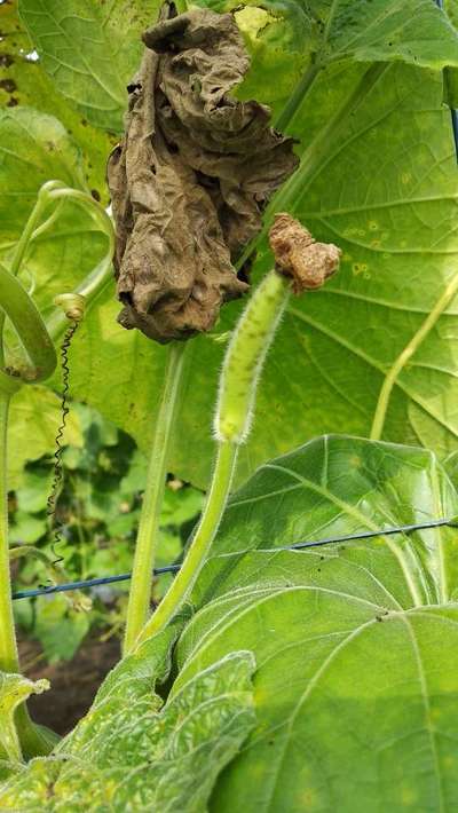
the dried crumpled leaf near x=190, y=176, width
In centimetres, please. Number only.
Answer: 5.1
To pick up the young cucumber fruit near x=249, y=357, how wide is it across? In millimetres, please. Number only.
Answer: 10
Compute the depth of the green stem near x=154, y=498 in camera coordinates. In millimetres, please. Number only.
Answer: 485
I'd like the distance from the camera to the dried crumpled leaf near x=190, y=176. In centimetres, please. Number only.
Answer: 46.6
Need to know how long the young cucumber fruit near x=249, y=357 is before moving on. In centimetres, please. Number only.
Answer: 5.0
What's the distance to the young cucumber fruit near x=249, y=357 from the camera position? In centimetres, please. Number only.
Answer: 43.1
